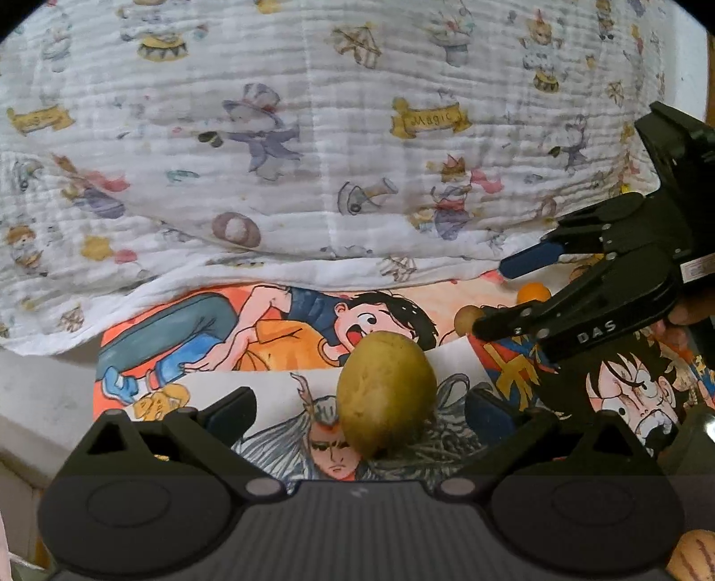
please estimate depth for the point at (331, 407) Its depth is about 196 mm.
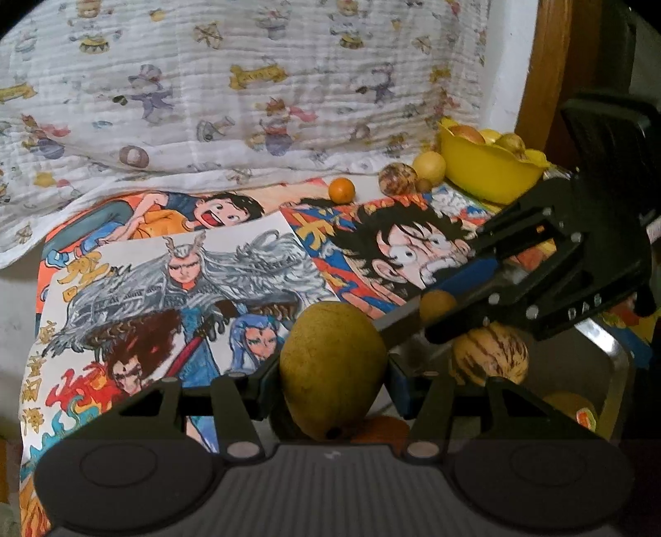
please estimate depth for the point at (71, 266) Its depth is about 213 mm.
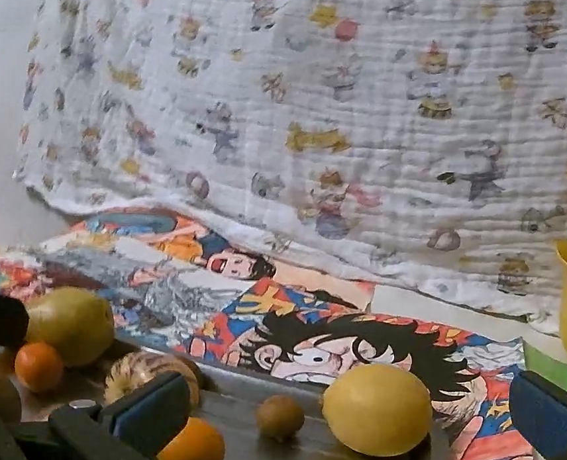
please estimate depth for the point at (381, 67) Its depth is about 514 mm.
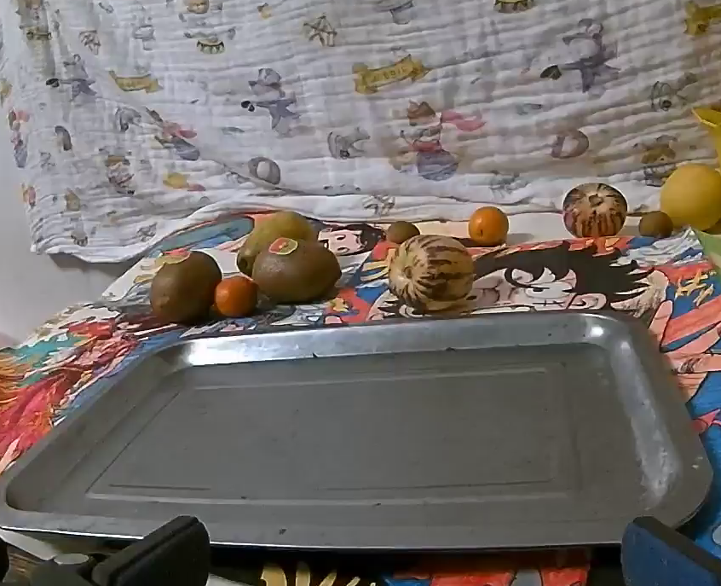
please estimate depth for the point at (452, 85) Its depth is about 571 mm.
